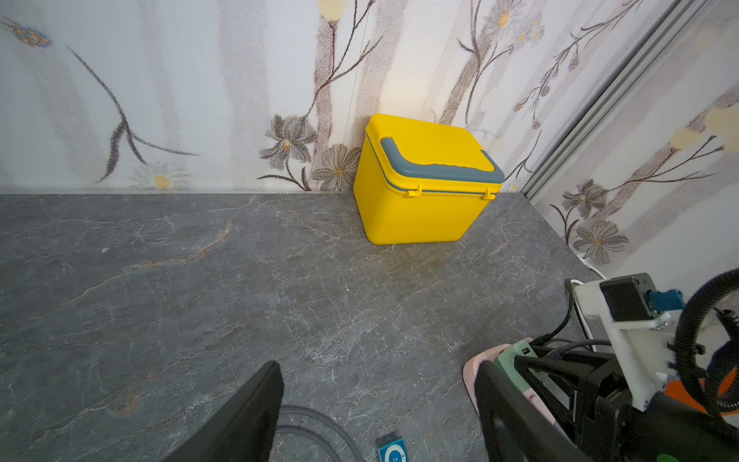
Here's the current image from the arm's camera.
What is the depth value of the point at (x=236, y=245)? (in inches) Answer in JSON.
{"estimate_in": 14.6}
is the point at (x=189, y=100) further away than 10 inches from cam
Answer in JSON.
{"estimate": true}
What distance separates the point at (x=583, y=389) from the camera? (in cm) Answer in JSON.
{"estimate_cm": 22.2}
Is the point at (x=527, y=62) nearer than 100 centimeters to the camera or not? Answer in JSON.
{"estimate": true}
